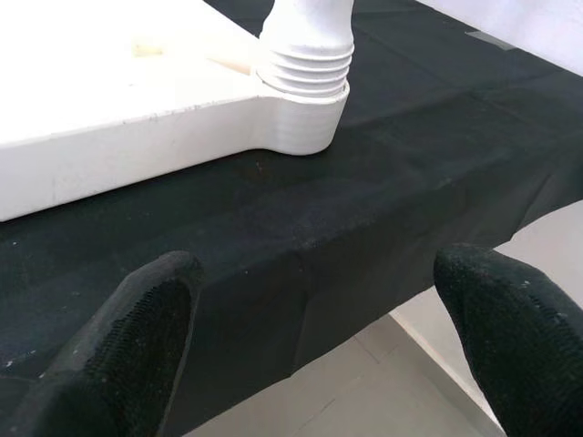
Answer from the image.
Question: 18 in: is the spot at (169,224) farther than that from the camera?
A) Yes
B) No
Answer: B

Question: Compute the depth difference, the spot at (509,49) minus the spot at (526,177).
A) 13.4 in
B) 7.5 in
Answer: B

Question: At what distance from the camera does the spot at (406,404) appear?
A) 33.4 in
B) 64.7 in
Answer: A

